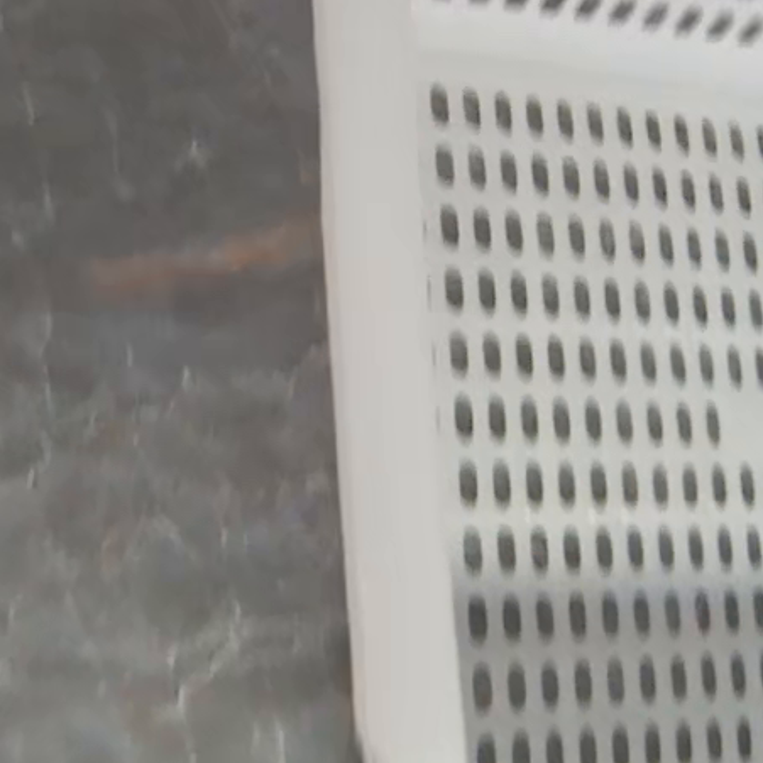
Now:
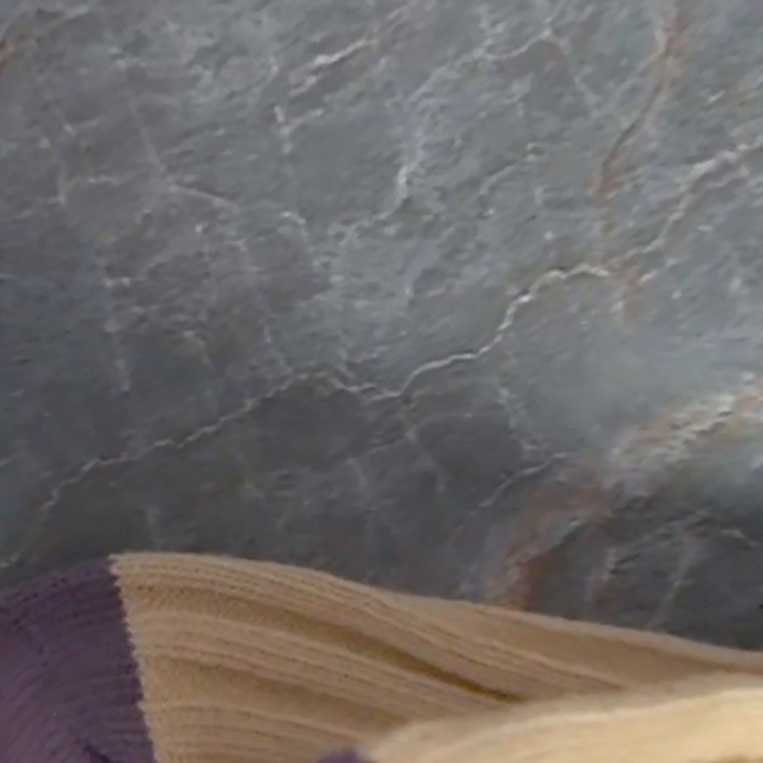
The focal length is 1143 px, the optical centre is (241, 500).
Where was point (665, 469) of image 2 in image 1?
out of view
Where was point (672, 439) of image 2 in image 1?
out of view
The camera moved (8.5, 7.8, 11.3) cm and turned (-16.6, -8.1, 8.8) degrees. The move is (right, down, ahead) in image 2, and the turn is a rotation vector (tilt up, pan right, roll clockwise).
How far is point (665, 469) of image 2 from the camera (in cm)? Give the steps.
Same point in image 1: out of view, so can't triangulate
Depth ≈ 17.9 cm
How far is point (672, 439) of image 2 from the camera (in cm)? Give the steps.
Same point in image 1: out of view, so can't triangulate
Depth ≈ 17.9 cm
